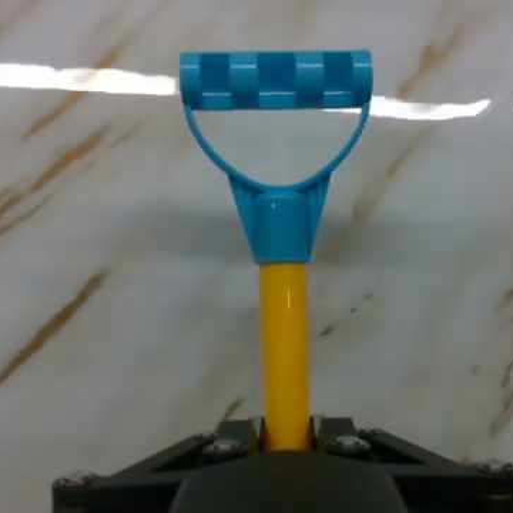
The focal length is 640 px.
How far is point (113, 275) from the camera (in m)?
0.32
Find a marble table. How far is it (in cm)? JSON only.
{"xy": [52, 257], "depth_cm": 31.9}
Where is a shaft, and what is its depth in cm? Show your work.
Pixel: (282, 342)
Edge pixels: (263, 357), (308, 355)
Size in pixels = √((308 - 263)² + (357 - 355)²) = 45 px
Actual size ≈ 1.1 cm
Depth = focal length × actual size / size in pixels = 640 × 1.1 / 45 = 15.6 cm
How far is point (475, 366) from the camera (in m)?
0.31
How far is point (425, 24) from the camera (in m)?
0.35
